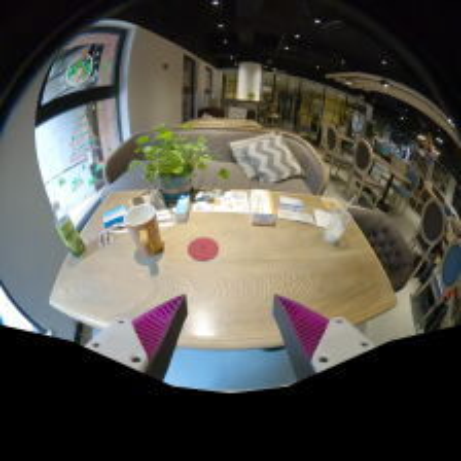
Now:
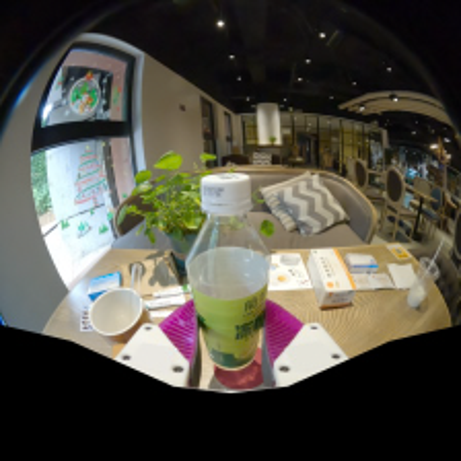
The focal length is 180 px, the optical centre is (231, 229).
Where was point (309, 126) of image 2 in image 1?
[292, 87]
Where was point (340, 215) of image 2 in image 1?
[296, 170]
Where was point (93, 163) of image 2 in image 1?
[84, 125]
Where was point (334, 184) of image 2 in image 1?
[296, 144]
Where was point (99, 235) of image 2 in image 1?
[89, 186]
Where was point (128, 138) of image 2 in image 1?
[114, 100]
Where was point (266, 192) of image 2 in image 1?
[233, 146]
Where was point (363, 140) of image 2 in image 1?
[346, 109]
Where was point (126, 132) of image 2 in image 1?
[113, 95]
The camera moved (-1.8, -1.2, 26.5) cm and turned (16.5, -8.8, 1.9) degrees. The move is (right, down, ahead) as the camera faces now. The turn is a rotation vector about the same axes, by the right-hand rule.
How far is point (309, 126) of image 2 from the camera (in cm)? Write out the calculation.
Match in image 1: (292, 87)
Lens distortion: too large to triangulate
Depth ≈ 488.1 cm
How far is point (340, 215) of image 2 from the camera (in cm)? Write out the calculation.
Match in image 1: (296, 170)
Lens distortion: too large to triangulate
Depth ≈ 106.3 cm
